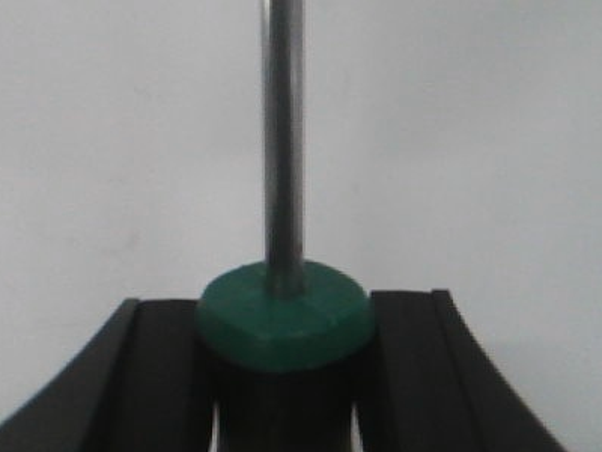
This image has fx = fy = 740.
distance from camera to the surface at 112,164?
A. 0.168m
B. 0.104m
A
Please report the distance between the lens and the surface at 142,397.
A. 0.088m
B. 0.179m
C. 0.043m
A
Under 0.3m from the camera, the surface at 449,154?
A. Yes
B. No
A
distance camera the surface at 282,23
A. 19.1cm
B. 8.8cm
B
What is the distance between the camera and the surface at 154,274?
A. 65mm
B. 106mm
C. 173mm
C
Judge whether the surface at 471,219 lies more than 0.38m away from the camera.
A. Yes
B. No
B
